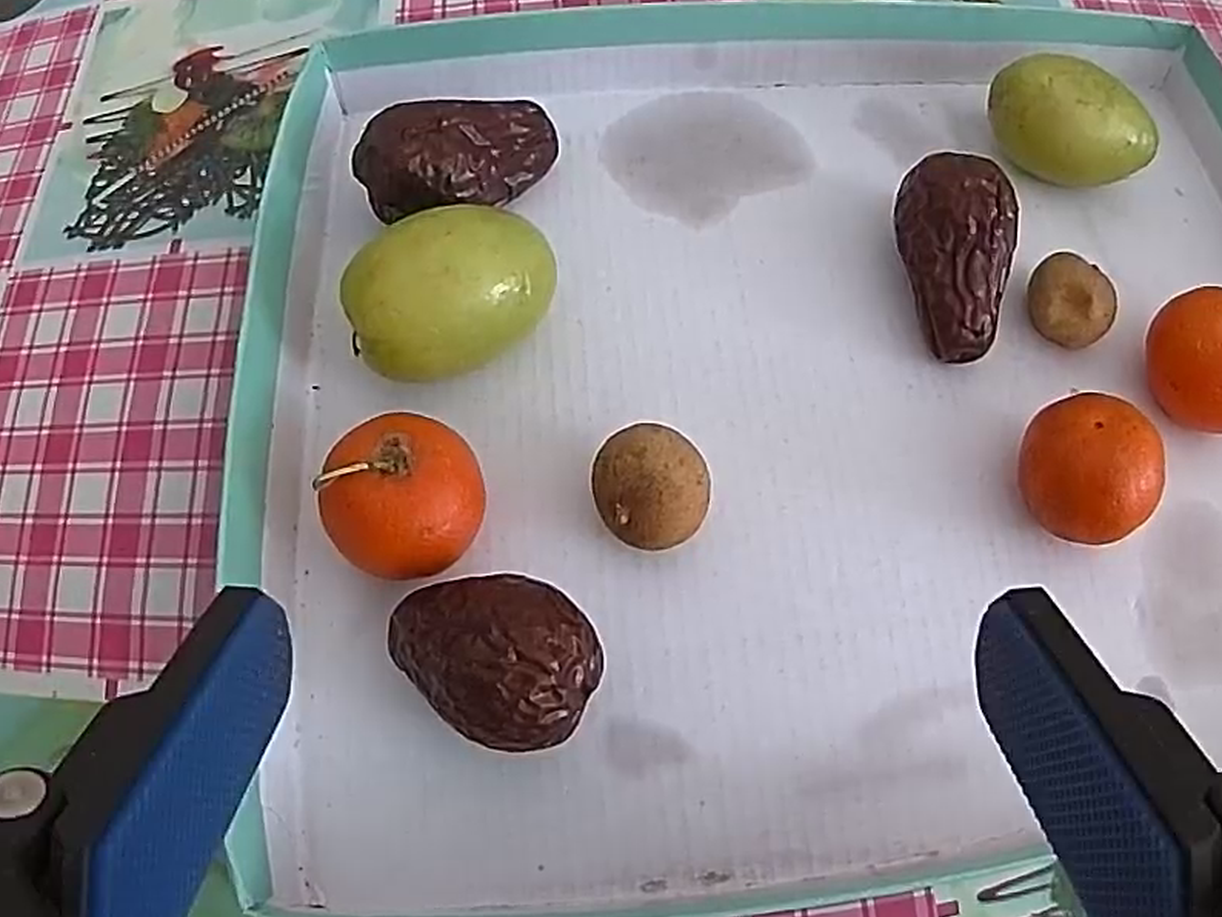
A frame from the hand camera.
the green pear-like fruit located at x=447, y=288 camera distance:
7.7 in
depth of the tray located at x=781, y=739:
7.0 in
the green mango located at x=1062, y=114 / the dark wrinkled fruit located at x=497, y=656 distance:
7.8 in
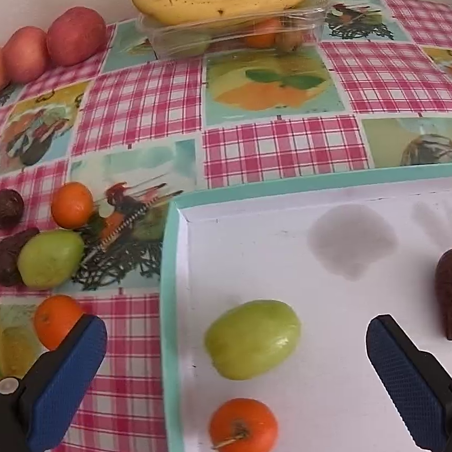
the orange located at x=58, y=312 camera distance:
6.6 in
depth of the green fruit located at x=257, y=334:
5.6 in
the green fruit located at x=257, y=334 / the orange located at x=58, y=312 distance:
4.6 in
